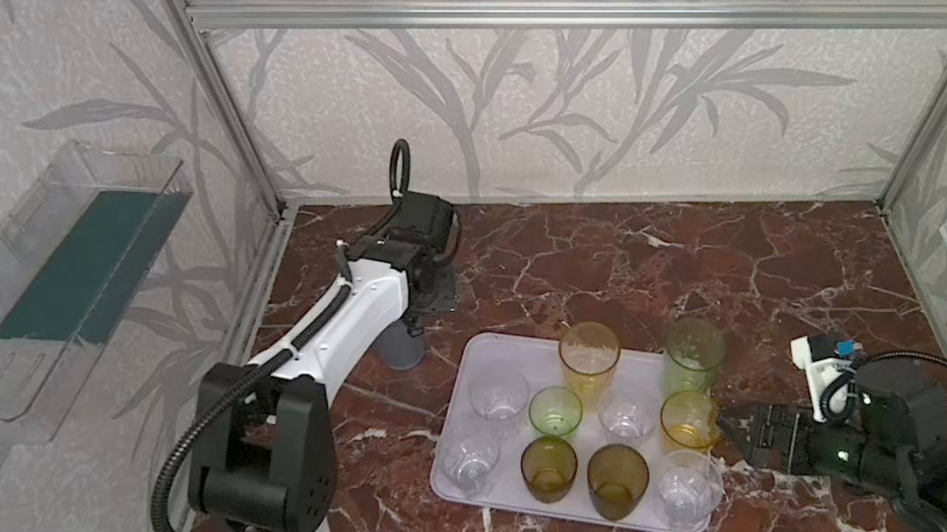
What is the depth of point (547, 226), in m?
1.205
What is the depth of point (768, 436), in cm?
64.5
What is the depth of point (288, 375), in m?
0.501
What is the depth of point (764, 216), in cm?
122.6
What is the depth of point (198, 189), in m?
1.039
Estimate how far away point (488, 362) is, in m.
1.019
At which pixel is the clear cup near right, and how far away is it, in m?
(630, 418), 0.946 m
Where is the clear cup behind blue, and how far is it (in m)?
(470, 464), 0.908 m
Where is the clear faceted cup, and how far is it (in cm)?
(494, 402), 95.8 cm
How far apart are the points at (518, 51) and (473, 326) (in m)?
0.455
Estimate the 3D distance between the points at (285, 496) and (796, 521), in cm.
67.0
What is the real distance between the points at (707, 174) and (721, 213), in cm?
8.0
